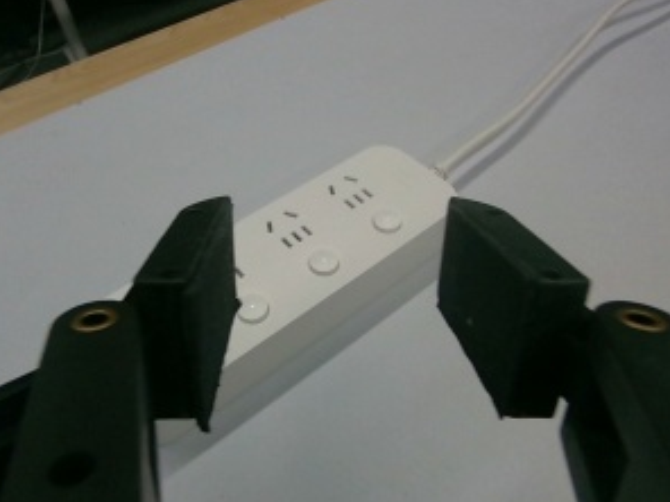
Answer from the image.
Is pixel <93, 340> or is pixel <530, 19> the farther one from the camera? Pixel <530, 19>.
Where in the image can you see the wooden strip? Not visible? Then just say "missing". <53, 89>
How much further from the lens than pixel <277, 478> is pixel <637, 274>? 2.7 in.
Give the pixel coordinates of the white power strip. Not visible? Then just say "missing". <336, 229>
